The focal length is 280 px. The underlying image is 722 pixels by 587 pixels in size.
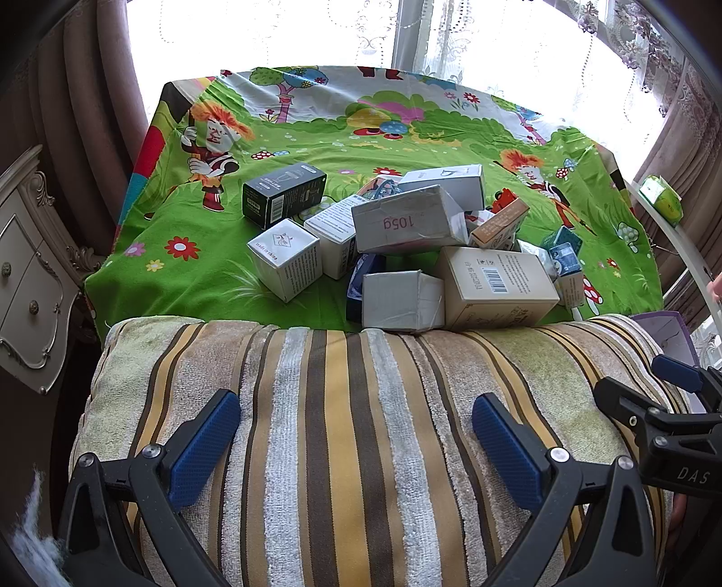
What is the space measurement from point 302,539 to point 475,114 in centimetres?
74.4

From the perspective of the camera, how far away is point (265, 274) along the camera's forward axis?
0.199 metres

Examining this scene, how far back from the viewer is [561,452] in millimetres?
60

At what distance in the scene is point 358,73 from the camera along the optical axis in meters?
0.450

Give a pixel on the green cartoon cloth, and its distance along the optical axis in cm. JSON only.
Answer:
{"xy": [190, 276], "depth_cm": 20.3}

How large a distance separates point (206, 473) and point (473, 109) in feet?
2.475

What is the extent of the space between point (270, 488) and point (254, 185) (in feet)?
0.788

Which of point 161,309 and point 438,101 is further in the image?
point 438,101

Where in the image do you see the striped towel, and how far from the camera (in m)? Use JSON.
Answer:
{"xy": [352, 407], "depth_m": 0.101}

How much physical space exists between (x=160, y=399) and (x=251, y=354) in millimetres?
50

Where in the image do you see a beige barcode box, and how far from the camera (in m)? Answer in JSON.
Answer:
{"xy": [497, 289], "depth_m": 0.173}

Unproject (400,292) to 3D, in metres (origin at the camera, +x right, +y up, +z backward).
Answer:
(0.026, 0.012, -0.165)

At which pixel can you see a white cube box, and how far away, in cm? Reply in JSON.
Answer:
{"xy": [287, 260], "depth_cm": 18.1}

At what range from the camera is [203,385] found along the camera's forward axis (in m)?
0.105

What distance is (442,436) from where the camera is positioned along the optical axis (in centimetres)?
9.4

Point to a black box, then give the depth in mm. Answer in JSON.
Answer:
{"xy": [284, 194], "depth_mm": 235}

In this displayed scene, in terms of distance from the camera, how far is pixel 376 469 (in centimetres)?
8.1

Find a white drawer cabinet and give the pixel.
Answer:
[27, 271]

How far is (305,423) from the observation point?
9.5 cm

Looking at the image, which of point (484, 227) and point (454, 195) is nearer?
point (484, 227)

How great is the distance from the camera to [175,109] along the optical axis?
244 millimetres

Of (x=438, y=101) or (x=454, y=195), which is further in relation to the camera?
(x=438, y=101)

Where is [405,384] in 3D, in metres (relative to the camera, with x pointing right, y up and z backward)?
(0.021, -0.030, -0.112)
